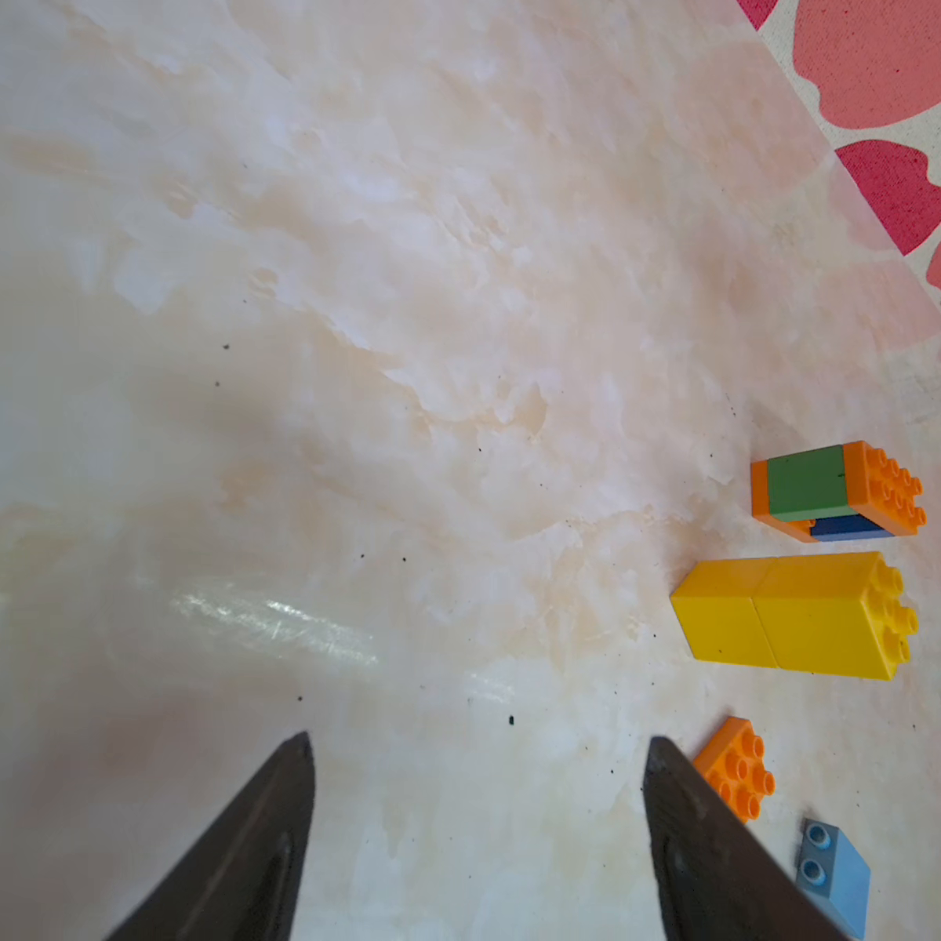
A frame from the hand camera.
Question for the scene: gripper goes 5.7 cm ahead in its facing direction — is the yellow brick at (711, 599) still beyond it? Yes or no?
Yes
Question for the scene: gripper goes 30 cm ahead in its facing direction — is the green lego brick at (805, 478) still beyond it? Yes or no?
No
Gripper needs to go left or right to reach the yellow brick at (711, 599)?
right
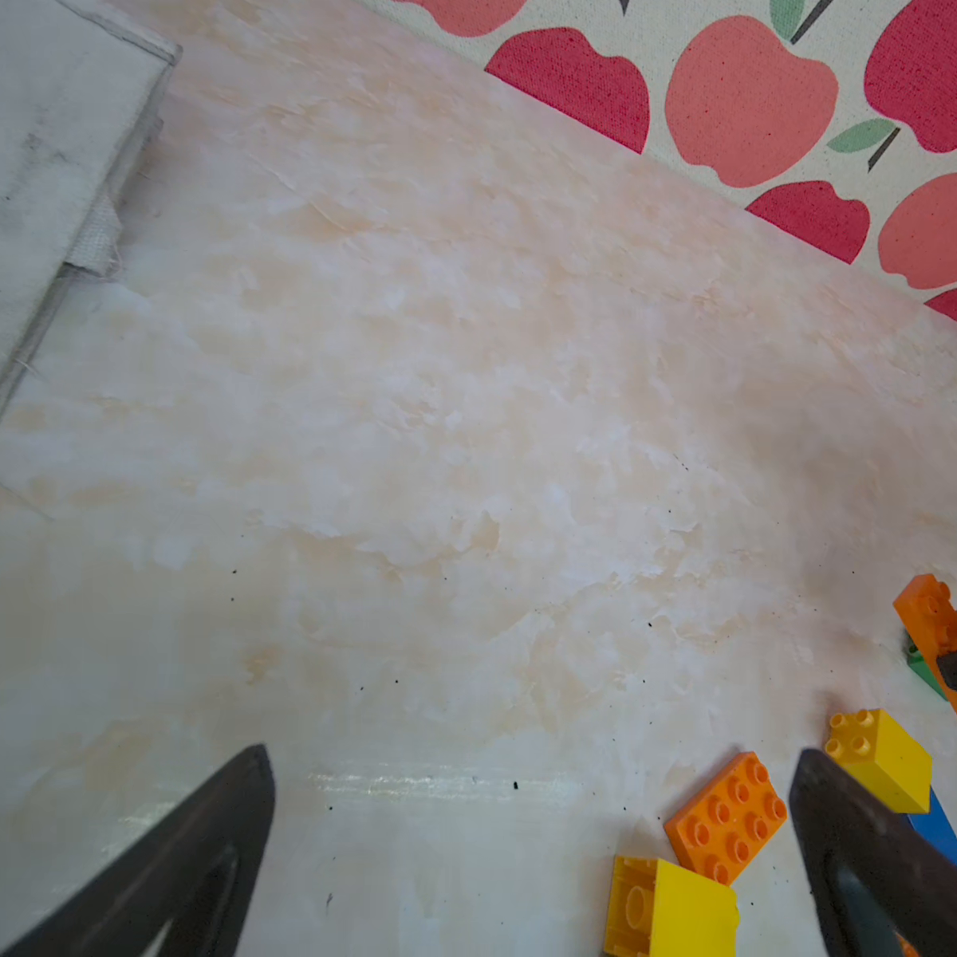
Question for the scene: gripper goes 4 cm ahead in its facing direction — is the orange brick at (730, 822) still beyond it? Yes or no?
Yes
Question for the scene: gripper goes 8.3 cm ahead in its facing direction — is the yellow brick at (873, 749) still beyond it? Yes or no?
Yes
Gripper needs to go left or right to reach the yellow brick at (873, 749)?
right
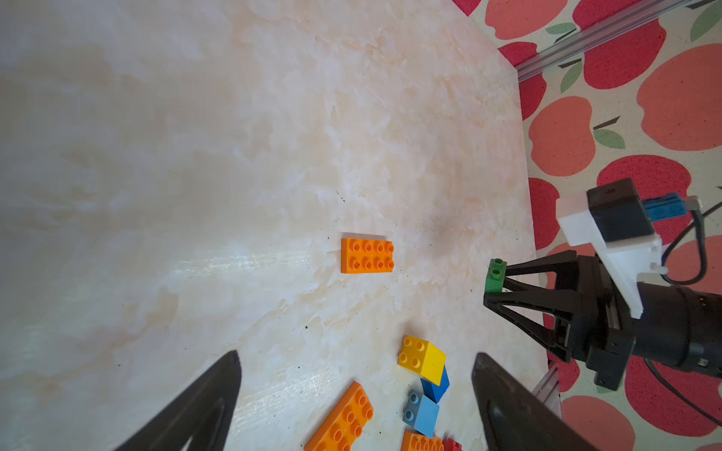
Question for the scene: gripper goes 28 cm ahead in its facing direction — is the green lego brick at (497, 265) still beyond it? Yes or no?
No
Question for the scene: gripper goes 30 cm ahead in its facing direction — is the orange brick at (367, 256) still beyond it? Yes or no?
No
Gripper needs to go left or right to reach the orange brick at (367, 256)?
right
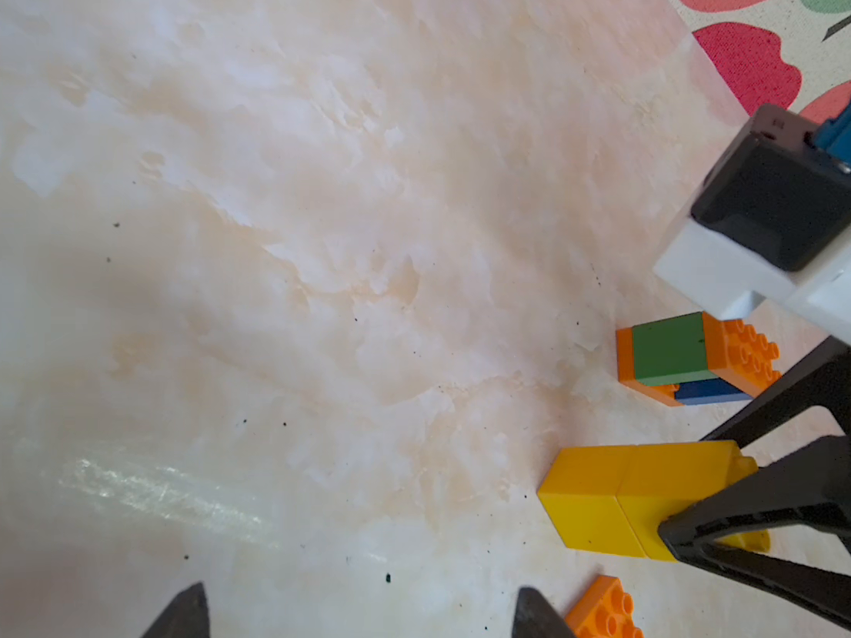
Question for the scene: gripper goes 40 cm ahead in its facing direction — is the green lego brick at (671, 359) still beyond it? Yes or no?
No
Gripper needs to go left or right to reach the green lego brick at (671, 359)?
right
